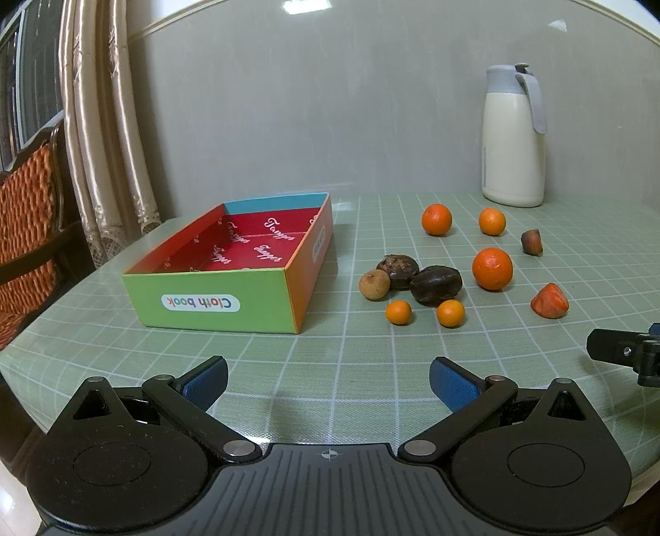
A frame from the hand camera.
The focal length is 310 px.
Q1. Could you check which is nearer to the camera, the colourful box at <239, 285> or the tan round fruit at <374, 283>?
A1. The colourful box, by the look of it.

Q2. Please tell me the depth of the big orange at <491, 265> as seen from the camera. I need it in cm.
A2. Around 24.1 centimeters.

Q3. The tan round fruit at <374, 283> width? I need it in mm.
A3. Somewhere near 27 millimeters.

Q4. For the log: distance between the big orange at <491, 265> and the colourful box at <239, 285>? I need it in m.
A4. About 0.208 meters apart.

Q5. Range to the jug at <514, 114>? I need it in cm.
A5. Approximately 38.6 centimeters.

